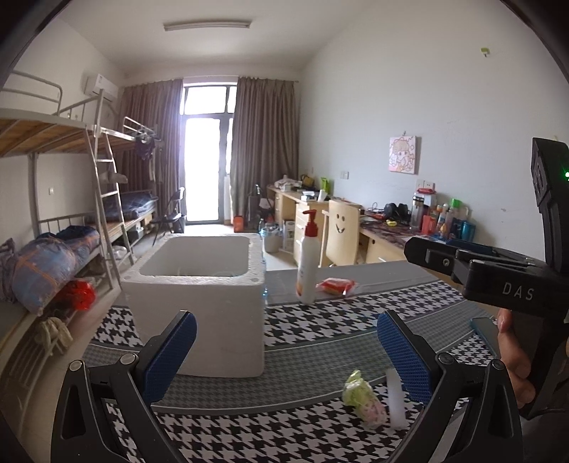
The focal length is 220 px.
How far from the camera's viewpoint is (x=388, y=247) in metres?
0.97

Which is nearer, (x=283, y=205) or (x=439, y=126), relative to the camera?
(x=439, y=126)

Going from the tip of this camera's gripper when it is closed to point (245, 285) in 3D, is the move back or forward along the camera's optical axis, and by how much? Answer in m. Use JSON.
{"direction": "forward", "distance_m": 0.087}

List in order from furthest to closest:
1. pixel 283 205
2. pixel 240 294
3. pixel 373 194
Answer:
1. pixel 283 205
2. pixel 373 194
3. pixel 240 294

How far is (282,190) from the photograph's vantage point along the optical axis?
284.9 cm

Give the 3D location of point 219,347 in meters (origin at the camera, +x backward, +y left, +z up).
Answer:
(-0.243, 0.083, -0.122)

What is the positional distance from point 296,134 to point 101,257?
139.21 inches

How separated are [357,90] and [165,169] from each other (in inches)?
122.37

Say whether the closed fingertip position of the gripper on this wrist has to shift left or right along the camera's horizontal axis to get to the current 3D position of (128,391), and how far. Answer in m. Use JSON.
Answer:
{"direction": "left", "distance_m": 0.050}

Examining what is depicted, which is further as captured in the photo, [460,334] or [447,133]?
[447,133]

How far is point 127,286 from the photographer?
19.8cm

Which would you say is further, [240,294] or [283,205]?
[283,205]

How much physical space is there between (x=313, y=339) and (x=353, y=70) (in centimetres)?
267.7

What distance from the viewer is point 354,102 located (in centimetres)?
191.8

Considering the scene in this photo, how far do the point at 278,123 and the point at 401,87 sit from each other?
2.62 meters

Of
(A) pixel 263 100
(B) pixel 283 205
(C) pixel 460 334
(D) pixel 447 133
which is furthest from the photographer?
(A) pixel 263 100

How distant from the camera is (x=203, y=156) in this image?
3.44 metres

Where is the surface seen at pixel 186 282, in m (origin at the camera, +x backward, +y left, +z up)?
(-0.209, 0.104, -0.036)

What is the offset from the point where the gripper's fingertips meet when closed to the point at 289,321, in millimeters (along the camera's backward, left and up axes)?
(-278, -7, -108)

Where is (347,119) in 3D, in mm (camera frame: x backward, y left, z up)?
(-2118, -692, 1460)

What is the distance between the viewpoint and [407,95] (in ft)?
4.02

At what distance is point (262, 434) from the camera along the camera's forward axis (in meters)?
0.19

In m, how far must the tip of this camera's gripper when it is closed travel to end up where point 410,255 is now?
0.09

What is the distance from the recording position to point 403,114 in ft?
4.36

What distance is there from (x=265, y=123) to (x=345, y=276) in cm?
363.9

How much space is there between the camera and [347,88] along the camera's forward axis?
1.99 m

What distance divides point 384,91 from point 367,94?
27.4 centimetres
